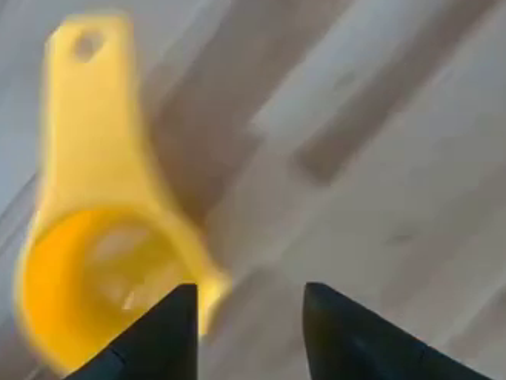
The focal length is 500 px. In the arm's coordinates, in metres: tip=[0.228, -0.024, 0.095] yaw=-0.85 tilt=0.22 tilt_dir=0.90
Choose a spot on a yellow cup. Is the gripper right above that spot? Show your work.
Yellow cup: pixel (113, 248)
Going straight down, the gripper lands at: (246, 231)
Gap right in the picture: about -0.060 m
Gap up in the picture: about -0.007 m
Picture right, in the arm's axes = (cos(yaw), sin(yaw)) = (cos(-0.85), sin(-0.85)) = (0.660, -0.751)
Picture up, in the arm's axes = (-sin(yaw), cos(yaw)) = (0.751, 0.660)
Move = gap right * picture right + gap up * picture up = -0.060 * (0.660, -0.751) + (-0.007) * (0.751, 0.660) = (-0.045, 0.040) m
Target = tip + move = (0.228, -0.024) + (-0.045, 0.040) = (0.183, 0.016) m
Distance to move = sqrt((-0.045)^2 + 0.040^2) = 0.060 m
Lined up (within 0.02 m)? 0.060 >= 0.02, so no
